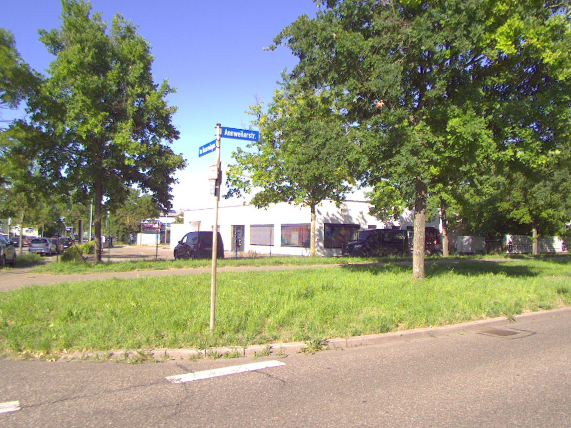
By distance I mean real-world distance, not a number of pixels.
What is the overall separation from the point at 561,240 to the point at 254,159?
39.4 meters

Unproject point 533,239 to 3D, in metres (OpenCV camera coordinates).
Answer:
(23.64, 2.36, 45.32)

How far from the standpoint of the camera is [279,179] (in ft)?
79.4

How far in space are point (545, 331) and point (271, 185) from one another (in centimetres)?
1807

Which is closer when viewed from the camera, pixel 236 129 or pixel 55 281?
pixel 236 129

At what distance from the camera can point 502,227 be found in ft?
145

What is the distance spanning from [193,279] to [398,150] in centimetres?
620

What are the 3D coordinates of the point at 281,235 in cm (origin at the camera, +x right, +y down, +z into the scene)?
(-44, 182, 3867)

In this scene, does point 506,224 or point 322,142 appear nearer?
point 322,142

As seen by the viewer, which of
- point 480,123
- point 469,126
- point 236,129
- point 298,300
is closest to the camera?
point 236,129

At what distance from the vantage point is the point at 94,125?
14.8 metres

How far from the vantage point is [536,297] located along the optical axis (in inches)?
417

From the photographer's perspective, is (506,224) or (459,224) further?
(459,224)

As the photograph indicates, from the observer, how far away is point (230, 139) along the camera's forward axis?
637 cm

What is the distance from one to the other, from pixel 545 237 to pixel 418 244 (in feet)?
134

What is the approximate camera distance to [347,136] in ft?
37.9

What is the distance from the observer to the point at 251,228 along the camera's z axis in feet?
139

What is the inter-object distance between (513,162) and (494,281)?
3141 millimetres

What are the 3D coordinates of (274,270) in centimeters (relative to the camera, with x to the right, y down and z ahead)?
(-41, 187, 1493)

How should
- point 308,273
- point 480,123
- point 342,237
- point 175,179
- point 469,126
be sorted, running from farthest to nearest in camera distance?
point 342,237 > point 175,179 > point 308,273 > point 480,123 > point 469,126

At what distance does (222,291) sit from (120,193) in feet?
30.4

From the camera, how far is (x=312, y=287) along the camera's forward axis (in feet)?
37.0

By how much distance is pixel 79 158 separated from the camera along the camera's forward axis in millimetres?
16809
